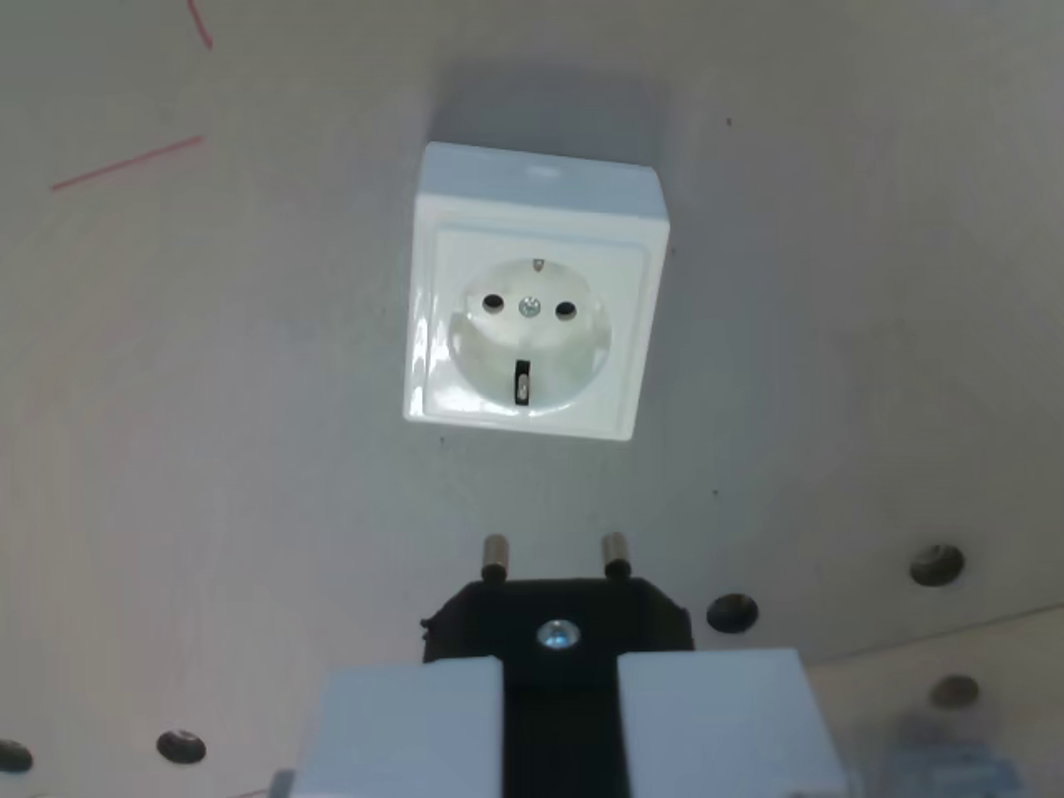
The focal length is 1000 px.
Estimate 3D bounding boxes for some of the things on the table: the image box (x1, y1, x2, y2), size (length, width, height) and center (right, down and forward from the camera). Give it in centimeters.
- white electrical socket: [404, 143, 668, 439], [6.1, 5.9, 5.3], [-0.1, -3.1, 26.8] cm

